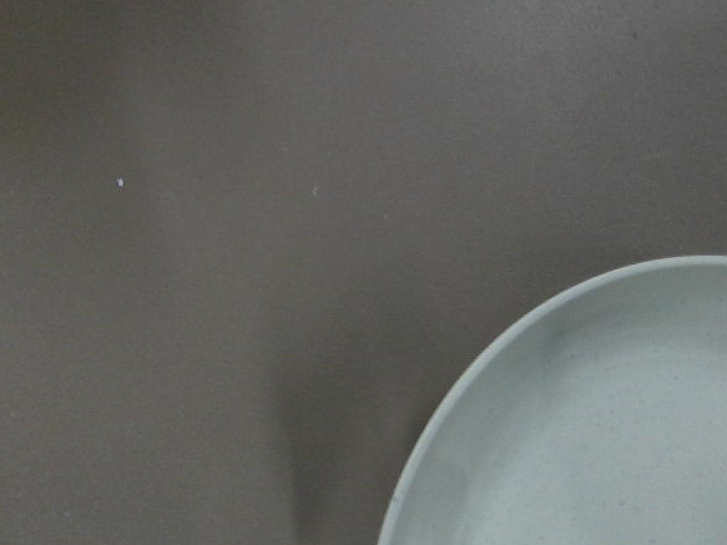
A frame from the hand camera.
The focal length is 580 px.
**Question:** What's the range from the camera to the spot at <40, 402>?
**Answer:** 0.169 metres, roughly.

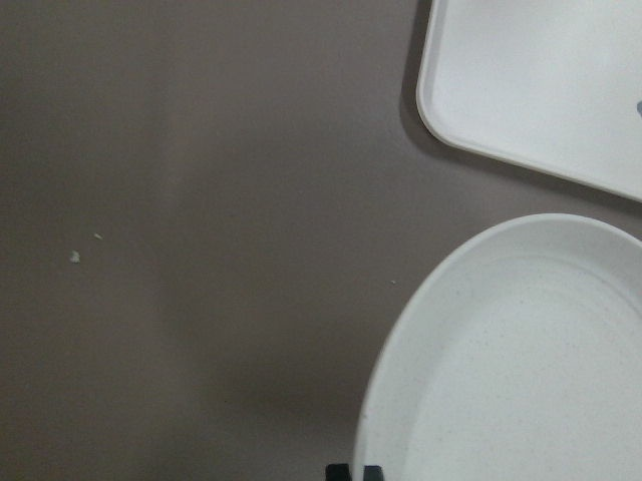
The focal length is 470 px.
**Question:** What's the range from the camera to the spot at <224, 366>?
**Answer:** 0.257 metres, roughly.

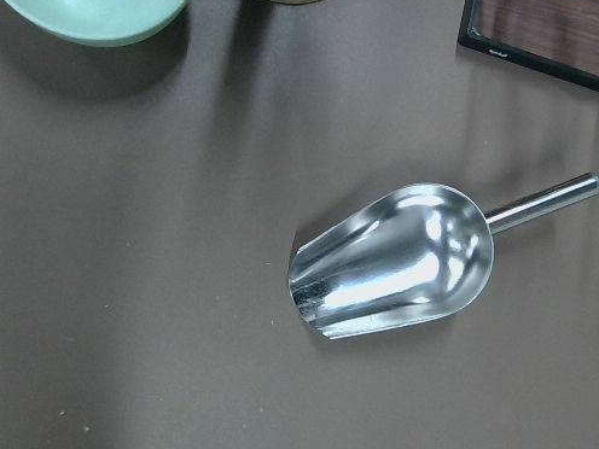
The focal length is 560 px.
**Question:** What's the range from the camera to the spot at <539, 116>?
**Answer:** 0.462 metres, roughly.

